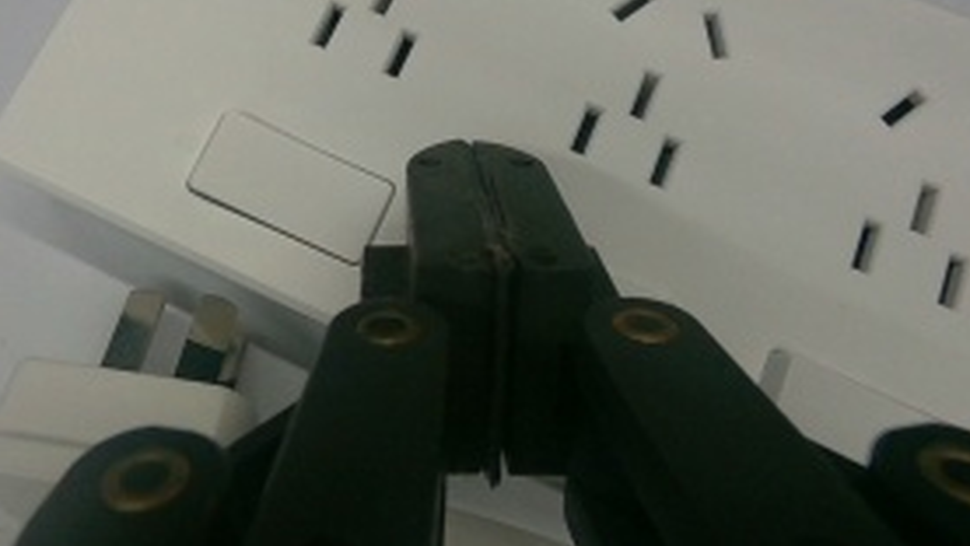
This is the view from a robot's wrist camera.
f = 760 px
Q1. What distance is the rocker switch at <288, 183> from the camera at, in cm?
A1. Around 11.6 cm

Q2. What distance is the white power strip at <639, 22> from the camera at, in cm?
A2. Around 12.2 cm

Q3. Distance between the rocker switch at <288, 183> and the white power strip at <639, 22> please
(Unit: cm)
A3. Around 6.1 cm

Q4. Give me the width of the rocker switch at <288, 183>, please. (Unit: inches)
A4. Around 0.6 in

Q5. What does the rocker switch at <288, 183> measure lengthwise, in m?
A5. Around 0.029 m

